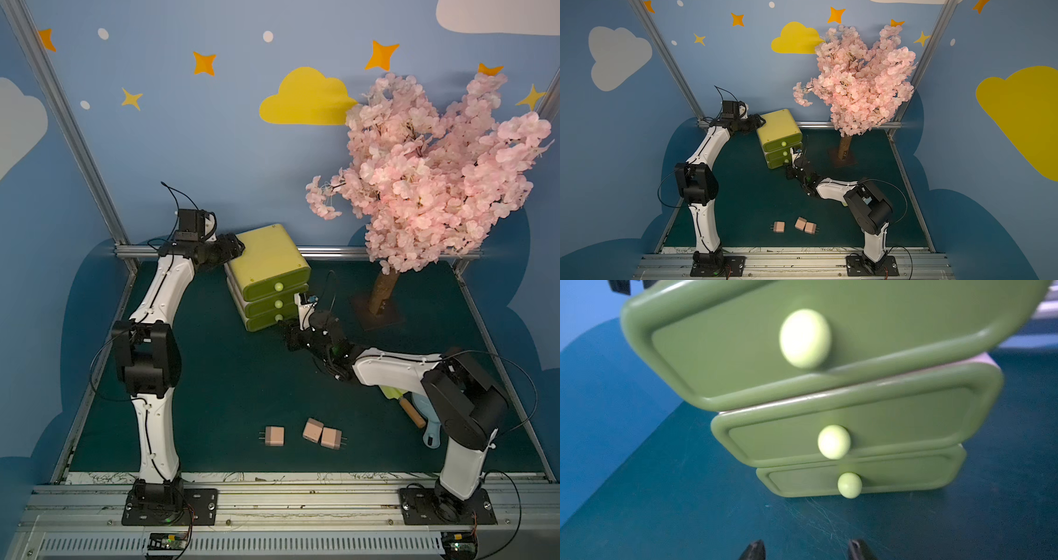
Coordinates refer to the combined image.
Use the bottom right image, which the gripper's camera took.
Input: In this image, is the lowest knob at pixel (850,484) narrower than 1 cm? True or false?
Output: False.
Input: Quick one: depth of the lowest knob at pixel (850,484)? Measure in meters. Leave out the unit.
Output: 0.185
